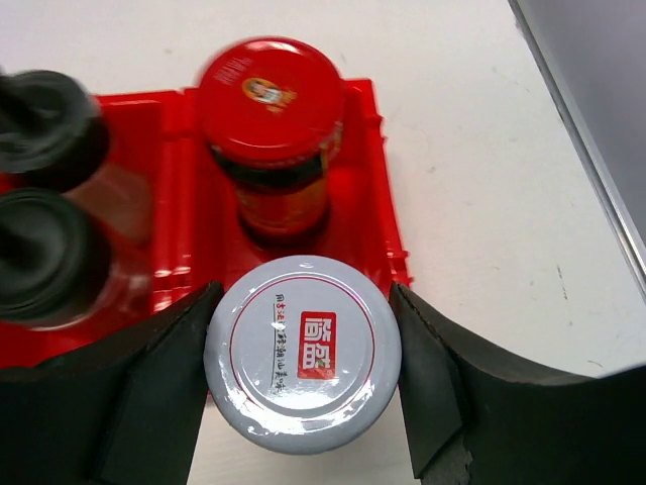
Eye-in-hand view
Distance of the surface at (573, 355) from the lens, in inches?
about 10.5 in
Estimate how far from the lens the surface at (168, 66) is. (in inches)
about 13.5 in
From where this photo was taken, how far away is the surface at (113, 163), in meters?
about 0.218 m
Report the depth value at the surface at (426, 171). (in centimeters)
about 31.3 cm
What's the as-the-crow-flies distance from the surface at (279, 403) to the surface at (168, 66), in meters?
about 0.330 m
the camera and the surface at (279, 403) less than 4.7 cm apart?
no
